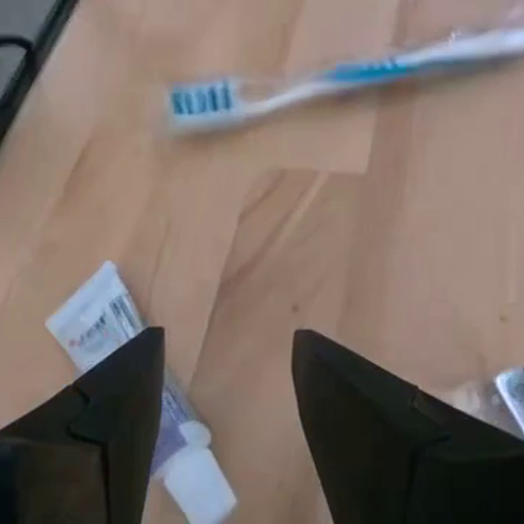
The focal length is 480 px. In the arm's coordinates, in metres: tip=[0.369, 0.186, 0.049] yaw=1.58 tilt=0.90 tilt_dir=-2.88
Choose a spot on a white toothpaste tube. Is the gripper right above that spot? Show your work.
White toothpaste tube: at (95, 322)
Going straight down, the gripper lands at: (278, 402)
Offset right in the image: about -0.062 m
Offset up in the image: about 0.030 m
Image right, in the arm's axes = (cos(yaw), sin(yaw)) = (cos(1.58), sin(1.58)) = (-0.009, 1.000)
Image up, in the arm's axes = (-sin(yaw), cos(yaw)) = (-1.000, -0.009)
Move = offset right * image right + offset up * image up = -0.062 * (-0.009, 1.000) + 0.030 * (-1.000, -0.009) = (-0.029, -0.062) m
Target = tip + move = (0.369, 0.186) + (-0.029, -0.062) = (0.340, 0.124) m
Distance to move = sqrt((-0.029)^2 + (-0.062)^2) = 0.068 m
Lined up (within 0.02 m)? 0.068 >= 0.02, so no
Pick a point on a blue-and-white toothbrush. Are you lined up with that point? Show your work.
Blue-and-white toothbrush: at (211, 106)
Going straight down, the gripper lands at: (278, 402)
Offset right in the image: about -0.015 m
Offset up in the image: about 0.125 m
Image right, in the arm's axes = (cos(yaw), sin(yaw)) = (cos(1.58), sin(1.58)) = (-0.009, 1.000)
Image up, in the arm's axes = (-sin(yaw), cos(yaw)) = (-1.000, -0.009)
Move = offset right * image right + offset up * image up = -0.015 * (-0.009, 1.000) + 0.125 * (-1.000, -0.009) = (-0.125, -0.016) m
Target = tip + move = (0.369, 0.186) + (-0.125, -0.016) = (0.244, 0.170) m
Distance to move = sqrt((-0.125)^2 + (-0.016)^2) = 0.126 m
Lined up (within 0.02 m)? 0.126 >= 0.02, so no
